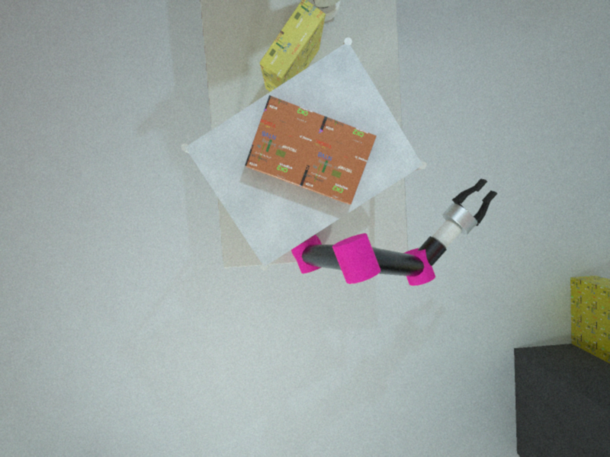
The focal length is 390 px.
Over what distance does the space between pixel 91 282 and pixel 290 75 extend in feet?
4.24

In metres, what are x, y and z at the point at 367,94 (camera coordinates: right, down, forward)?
(0.101, -0.214, 0.618)

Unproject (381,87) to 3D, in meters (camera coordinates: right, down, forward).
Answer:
(0.201, -0.368, 1.011)

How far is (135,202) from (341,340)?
1058 millimetres

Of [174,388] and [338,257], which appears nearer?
[338,257]

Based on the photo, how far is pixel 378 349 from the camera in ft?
5.56

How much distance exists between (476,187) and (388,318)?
972 millimetres

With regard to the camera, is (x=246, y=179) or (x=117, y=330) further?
(x=117, y=330)

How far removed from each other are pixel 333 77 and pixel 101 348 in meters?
1.58

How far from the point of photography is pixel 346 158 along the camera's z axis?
59.5 cm

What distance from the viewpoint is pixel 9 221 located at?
1.60 meters

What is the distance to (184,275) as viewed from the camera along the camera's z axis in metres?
1.64

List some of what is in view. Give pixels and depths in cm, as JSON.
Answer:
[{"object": "box", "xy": [293, 46], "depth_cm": 80.7}]

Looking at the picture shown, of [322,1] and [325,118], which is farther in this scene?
[322,1]

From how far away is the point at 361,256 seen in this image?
2.040 ft

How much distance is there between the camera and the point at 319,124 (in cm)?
59.0

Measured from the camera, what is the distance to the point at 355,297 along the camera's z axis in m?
1.67

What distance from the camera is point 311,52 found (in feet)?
3.05
